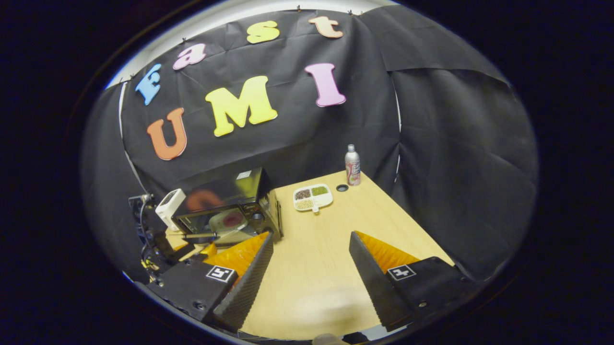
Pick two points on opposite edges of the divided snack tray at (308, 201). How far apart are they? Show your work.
True span ≈ 15.8 cm
Opposite edges: (293, 202), (332, 195)
Span in the image = √((332 − 293)² + (202 − 195)²) = 40 px
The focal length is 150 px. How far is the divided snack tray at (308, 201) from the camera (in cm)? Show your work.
Depth = focal length × true span / span in the image = 150 × 15.8 / 40 = 59.2 cm
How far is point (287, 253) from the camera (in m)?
0.40
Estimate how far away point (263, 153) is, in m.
0.78
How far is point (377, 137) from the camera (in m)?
0.83
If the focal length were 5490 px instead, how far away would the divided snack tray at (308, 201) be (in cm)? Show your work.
Depth = focal length × true span / span in the image = 5490 × 15.8 / 40 = 2168.6 cm
